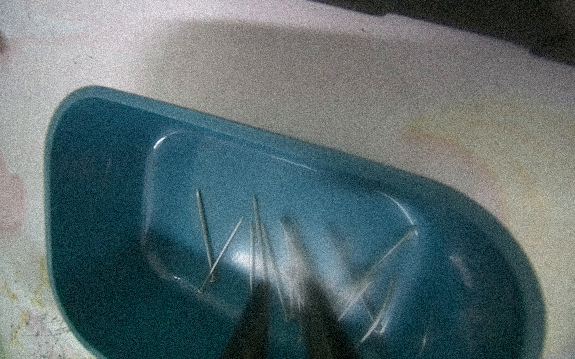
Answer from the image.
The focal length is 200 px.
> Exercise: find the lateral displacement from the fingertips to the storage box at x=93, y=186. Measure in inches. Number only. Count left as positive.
5.5
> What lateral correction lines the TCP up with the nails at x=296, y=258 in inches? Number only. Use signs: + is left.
-0.3
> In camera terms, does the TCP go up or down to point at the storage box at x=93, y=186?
up
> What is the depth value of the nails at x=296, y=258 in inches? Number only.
5.9
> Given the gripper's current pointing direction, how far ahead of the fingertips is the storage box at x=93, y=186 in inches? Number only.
2.5
